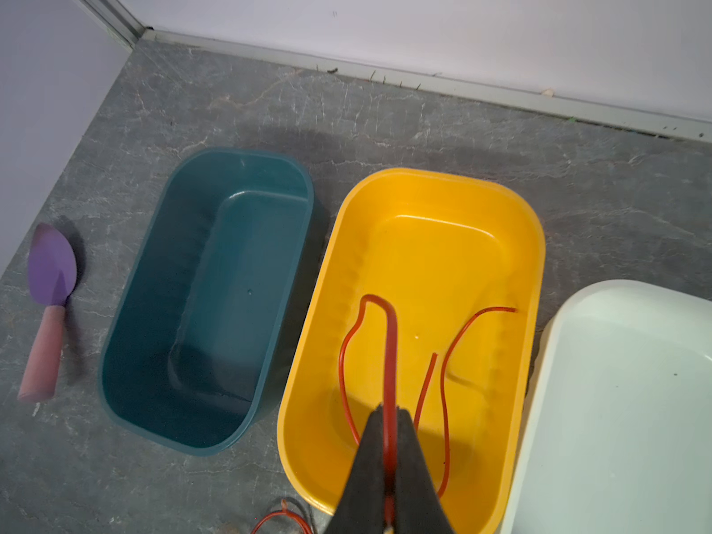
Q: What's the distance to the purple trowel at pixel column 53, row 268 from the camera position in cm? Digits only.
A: 42.4
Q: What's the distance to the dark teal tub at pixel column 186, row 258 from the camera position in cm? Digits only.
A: 34.7
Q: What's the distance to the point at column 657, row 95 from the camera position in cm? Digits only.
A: 25.6
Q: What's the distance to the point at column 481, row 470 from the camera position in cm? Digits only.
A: 22.0
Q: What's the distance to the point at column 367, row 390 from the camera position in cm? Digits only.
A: 27.8
